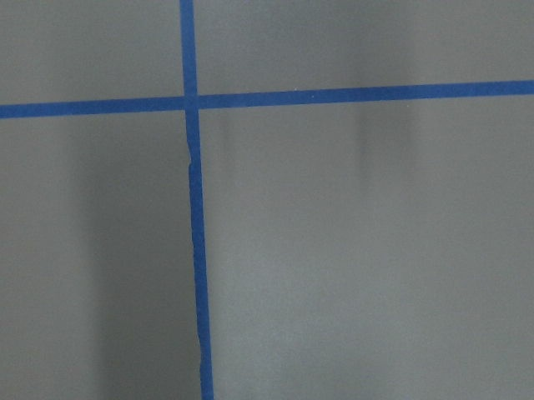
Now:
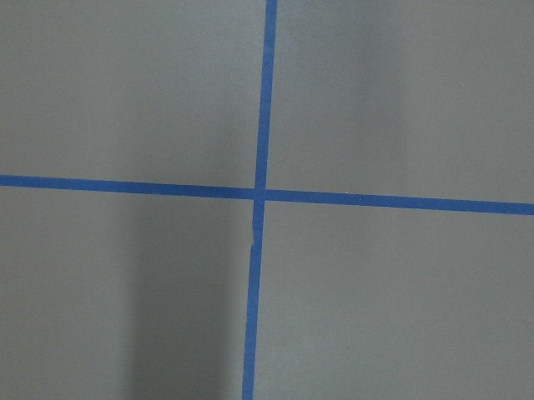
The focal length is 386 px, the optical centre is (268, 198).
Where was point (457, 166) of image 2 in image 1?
[426, 43]
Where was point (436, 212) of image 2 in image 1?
[404, 102]
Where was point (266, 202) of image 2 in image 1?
[200, 110]
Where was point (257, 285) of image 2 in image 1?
[201, 210]
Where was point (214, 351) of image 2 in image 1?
[162, 287]
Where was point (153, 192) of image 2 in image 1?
[65, 113]
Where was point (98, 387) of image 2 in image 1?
[41, 337]
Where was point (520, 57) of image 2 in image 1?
out of view
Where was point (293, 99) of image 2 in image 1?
out of view
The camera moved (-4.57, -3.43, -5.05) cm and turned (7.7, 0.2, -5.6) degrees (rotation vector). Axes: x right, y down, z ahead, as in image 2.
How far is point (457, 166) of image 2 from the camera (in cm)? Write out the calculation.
Match in image 1: (426, 43)
Lens distortion: small
Corrected for the turn = (426, 43) rotated by (-7.7, -0.2, 5.6) degrees = (429, 116)
Parallax in y = 116 − 166 = -50 px
Pixels from centre = 116 − 198 = -82 px
Depth = (focal length × move down − pixels from centre × move ahead) ÷ parallax = (386 × (-3.43) − (-82) × (-5.05)) ÷ (-50) = (-1323.98 − 414.1) ÷ (-50) = -1738.08 ÷ (-50) = 34.8 cm
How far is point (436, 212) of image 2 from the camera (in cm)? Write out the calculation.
Match in image 1: (404, 102)
Lens distortion: small
Corrected for the turn = (404, 102) rotated by (-7.7, -0.2, 5.6) degrees = (406, 169)
Parallax in y = 169 − 212 = -43 px
Pixels from centre = 169 − 198 = -29 px
Depth = (focal length × move down − pixels from centre × move ahead) ÷ parallax = (386 × (-3.43) − (-29) × (-5.05)) ÷ (-43) = (-1323.98 − 146.45) ÷ (-43) = -1470.43 ÷ (-43) = 34.2 cm
